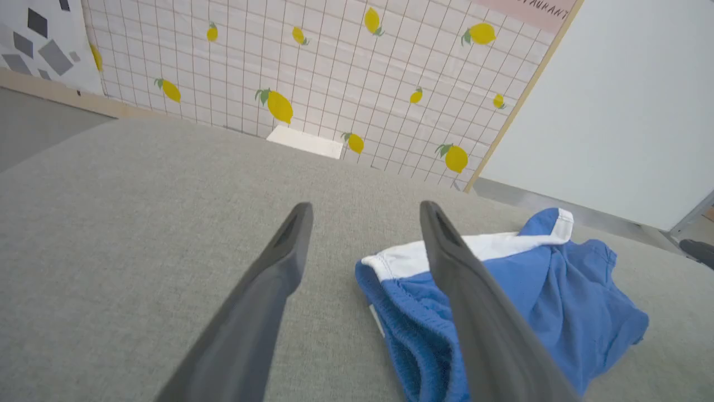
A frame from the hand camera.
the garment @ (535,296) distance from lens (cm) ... 22.2
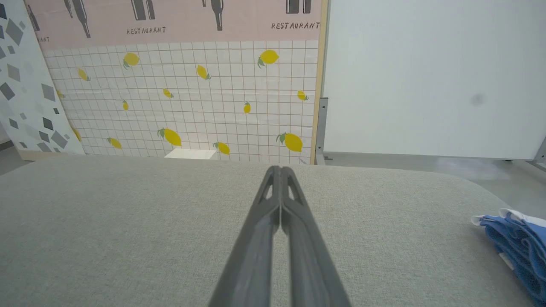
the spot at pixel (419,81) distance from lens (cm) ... 89.7
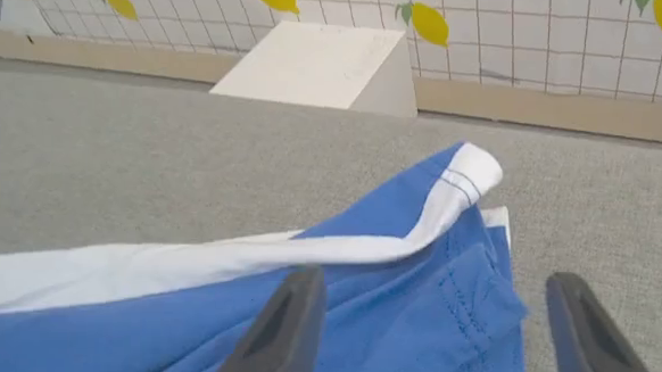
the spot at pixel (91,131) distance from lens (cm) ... 38.2
